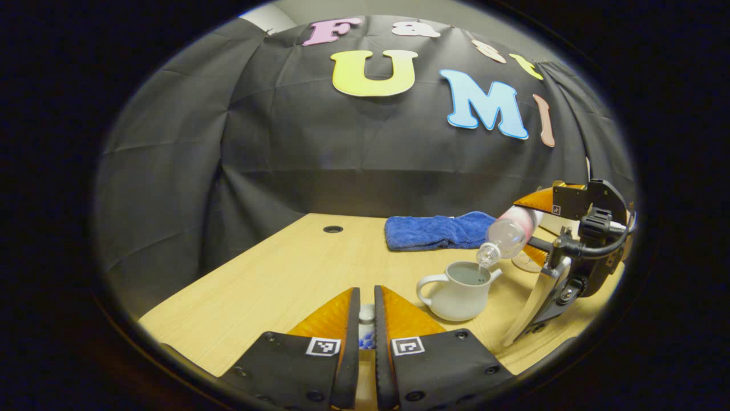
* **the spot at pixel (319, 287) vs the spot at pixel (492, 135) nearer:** the spot at pixel (319, 287)
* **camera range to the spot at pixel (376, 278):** 290 millimetres
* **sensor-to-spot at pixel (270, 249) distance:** 366 millimetres
